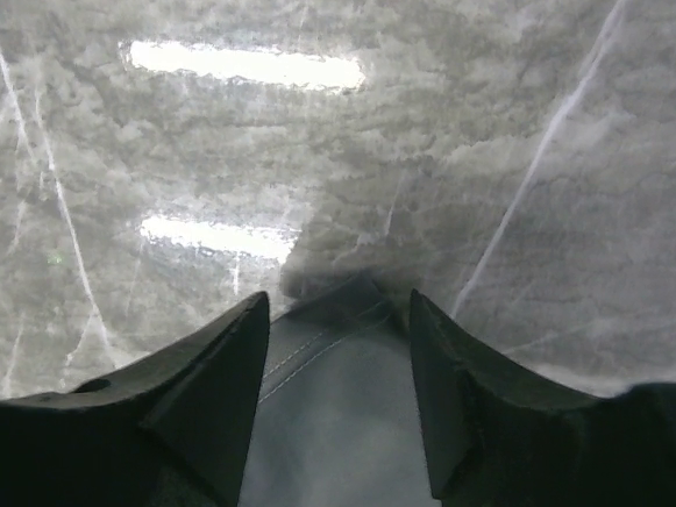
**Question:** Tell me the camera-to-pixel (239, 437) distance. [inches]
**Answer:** Approximately 4.4 inches.

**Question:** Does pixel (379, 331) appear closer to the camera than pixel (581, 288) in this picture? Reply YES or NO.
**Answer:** NO

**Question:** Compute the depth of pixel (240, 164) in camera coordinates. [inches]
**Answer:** Around 5.8 inches.

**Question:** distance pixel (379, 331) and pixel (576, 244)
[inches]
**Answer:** Close to 2.7 inches.

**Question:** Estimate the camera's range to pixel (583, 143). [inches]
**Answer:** It's about 4.8 inches away.

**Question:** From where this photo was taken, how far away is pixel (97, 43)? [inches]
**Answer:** 5.7 inches, roughly.

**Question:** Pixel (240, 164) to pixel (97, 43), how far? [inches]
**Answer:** Best guess: 2.3 inches.

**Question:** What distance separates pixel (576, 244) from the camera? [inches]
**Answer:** I'd say 5.2 inches.

